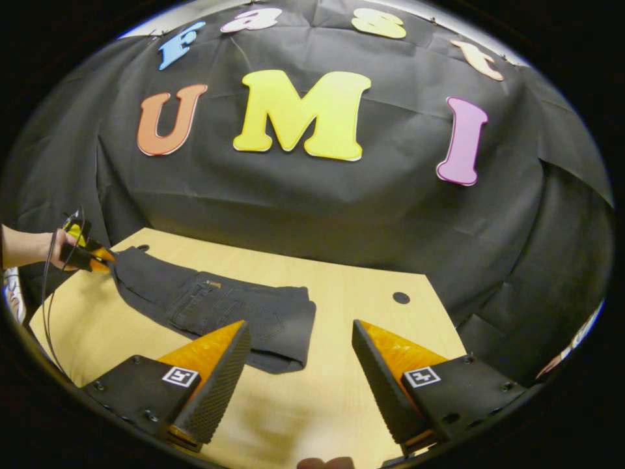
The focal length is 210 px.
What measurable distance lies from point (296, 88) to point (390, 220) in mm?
501

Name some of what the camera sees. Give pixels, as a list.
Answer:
- wire [48,310]

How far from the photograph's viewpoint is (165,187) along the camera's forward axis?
0.62m

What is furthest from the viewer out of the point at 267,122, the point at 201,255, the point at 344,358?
the point at 201,255

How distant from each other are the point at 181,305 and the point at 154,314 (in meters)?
0.09

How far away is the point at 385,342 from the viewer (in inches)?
4.11

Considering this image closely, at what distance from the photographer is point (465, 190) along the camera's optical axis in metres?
0.47

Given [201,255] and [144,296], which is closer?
[144,296]

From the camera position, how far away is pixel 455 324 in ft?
2.39

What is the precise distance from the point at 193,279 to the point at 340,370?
41.7cm

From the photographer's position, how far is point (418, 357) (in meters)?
0.08

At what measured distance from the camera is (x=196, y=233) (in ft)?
2.29

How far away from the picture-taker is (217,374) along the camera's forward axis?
0.07 meters

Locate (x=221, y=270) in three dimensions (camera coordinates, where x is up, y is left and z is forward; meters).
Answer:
(-0.119, 0.263, 0.557)

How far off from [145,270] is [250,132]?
0.54 m

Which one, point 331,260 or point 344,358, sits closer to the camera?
point 344,358

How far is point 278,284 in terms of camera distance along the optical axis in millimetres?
540

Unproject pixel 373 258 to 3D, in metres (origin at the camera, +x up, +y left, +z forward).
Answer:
(-0.085, -0.194, 0.640)
